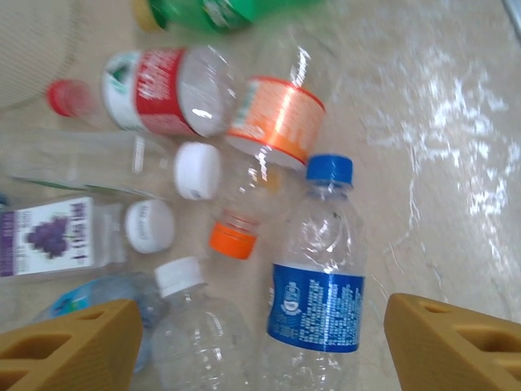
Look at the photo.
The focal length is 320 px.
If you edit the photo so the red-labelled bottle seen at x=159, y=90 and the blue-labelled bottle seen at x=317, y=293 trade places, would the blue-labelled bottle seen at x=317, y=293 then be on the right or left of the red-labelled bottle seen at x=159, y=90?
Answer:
Left
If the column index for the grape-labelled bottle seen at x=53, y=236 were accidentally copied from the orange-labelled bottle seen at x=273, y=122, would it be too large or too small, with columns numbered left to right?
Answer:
Too large
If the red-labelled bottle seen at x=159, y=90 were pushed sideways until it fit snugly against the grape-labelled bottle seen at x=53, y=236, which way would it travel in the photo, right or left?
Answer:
Left
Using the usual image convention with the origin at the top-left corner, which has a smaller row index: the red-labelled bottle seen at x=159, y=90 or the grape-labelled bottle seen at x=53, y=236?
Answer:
The red-labelled bottle
